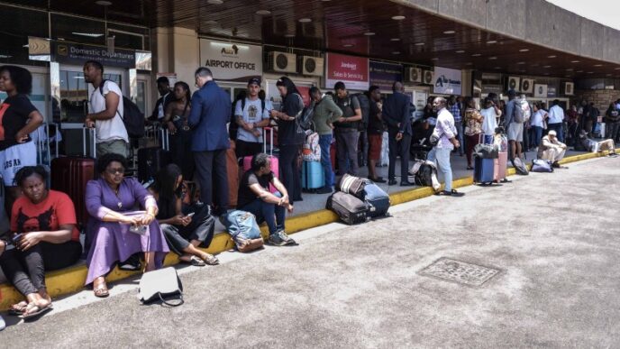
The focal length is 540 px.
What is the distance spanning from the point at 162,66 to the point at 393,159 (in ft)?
15.8

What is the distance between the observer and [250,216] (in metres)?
5.80

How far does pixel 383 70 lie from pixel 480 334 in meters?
13.7

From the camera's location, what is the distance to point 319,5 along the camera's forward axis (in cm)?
863

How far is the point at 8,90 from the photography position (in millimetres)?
4973

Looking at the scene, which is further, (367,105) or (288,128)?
(367,105)

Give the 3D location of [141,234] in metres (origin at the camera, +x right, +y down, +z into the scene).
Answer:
(-1.42, 0.50, 4.56)

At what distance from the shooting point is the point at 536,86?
2458 cm

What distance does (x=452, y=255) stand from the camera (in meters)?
5.61

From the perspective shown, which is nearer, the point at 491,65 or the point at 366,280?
the point at 366,280

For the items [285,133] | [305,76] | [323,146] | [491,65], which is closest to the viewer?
[285,133]

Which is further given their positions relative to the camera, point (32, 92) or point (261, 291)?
point (32, 92)

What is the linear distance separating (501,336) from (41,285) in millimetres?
3387

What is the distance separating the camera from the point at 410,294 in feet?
14.6

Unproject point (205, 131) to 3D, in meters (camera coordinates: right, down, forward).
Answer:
(-1.19, -0.49, 6.09)

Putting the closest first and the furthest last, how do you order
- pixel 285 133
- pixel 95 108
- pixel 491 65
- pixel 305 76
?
1. pixel 95 108
2. pixel 285 133
3. pixel 305 76
4. pixel 491 65

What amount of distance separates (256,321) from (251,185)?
2.26 metres

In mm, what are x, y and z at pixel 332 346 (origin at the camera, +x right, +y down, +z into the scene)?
(148, 1109, 3465)

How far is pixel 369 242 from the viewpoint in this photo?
6203 millimetres

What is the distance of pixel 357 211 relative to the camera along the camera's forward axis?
709 centimetres

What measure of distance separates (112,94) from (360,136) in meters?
7.53

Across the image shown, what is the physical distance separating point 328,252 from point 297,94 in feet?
8.23

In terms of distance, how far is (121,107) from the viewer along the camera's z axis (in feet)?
18.9
